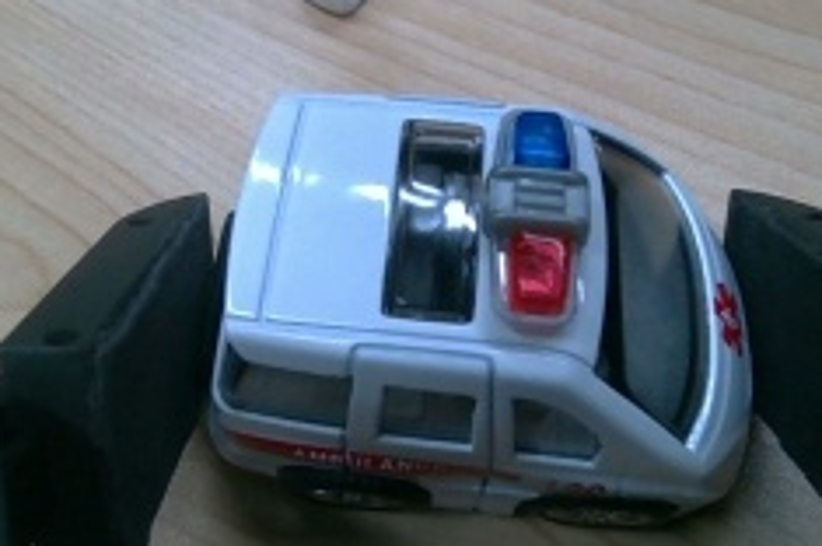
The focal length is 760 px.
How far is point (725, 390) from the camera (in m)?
0.076
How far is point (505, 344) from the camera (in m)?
0.073
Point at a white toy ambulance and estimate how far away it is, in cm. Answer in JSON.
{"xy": [473, 309], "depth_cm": 7.4}
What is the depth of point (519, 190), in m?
0.074
